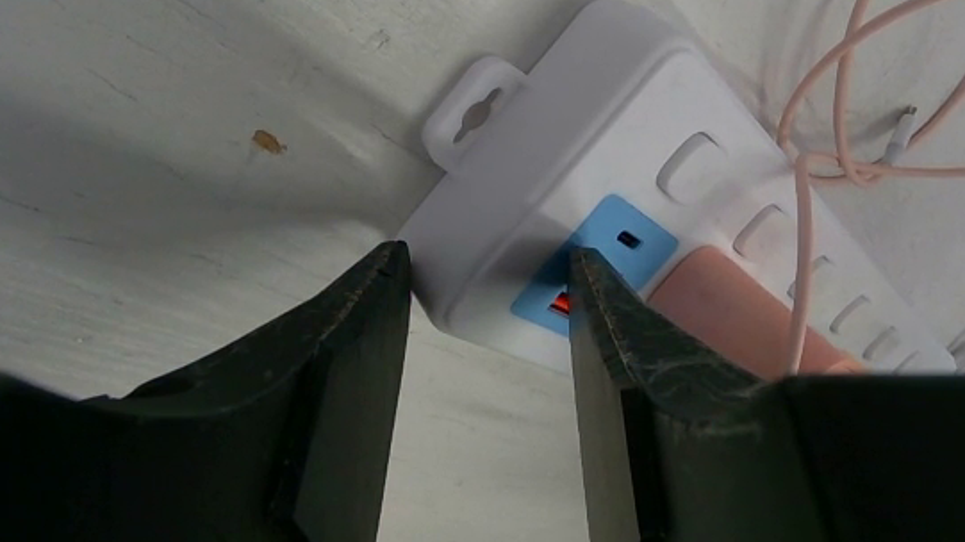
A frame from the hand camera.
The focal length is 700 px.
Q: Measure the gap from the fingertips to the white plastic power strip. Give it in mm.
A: 39 mm
